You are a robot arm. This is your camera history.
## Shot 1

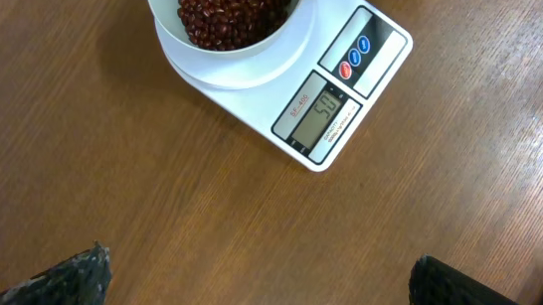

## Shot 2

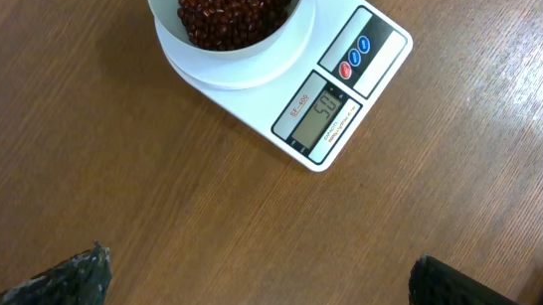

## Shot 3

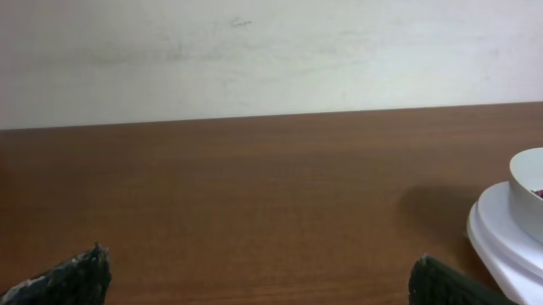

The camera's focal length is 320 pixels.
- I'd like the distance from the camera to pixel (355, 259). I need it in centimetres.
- ~31.2 cm
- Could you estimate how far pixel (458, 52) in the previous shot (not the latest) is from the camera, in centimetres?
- ~30.8 cm
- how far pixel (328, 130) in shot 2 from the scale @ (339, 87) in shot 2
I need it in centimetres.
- ~4.0 cm
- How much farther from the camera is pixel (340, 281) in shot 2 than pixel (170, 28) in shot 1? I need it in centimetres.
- 4.3 cm
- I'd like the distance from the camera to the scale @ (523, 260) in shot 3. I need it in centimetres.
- ~25.9 cm
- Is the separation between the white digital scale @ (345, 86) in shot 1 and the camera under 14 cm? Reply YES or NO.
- NO
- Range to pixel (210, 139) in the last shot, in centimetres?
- ~54.9 cm
